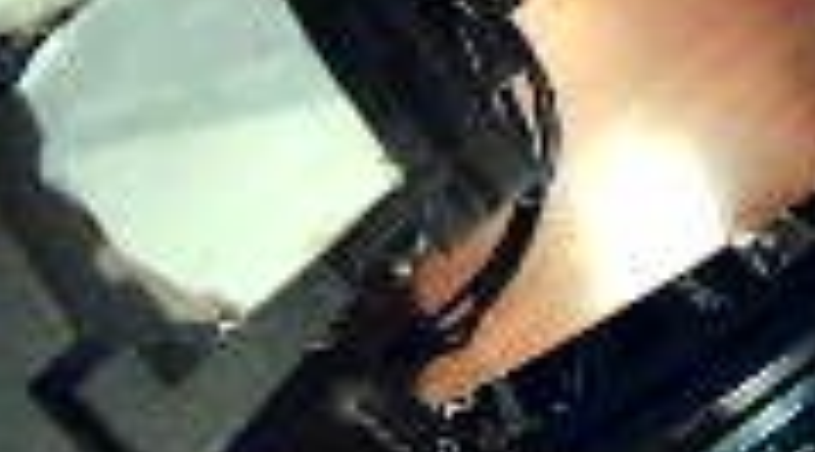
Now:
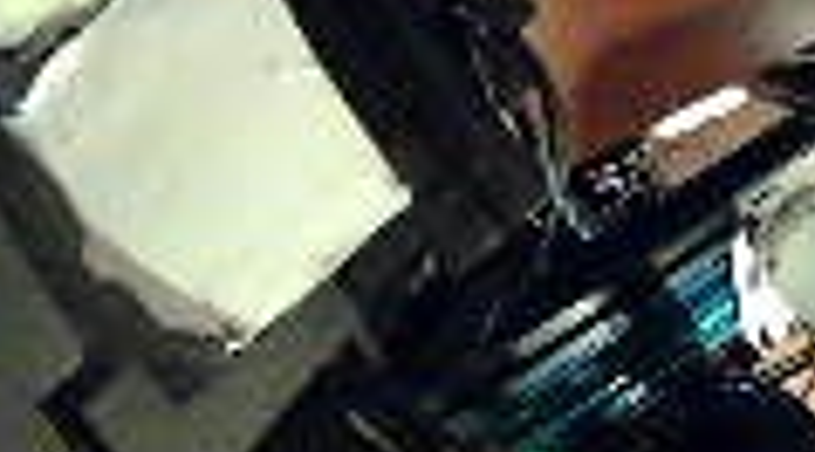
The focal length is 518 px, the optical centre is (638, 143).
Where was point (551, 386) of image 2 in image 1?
[756, 445]
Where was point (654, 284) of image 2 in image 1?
out of view
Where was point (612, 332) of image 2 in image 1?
out of view
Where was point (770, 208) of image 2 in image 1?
out of view
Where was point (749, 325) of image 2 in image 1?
out of view
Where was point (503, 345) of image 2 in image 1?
[709, 402]
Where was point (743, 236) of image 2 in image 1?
out of view
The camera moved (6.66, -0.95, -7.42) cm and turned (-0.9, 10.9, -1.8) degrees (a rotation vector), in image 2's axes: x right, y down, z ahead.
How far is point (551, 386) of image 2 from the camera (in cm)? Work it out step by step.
Same point in image 1: (756, 445)
Lens distortion: too large to triangulate
Depth by eye ≈ 32.1 cm
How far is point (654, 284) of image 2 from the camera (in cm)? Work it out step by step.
Same point in image 1: out of view, so can't triangulate
Depth by eye ≈ 34.3 cm
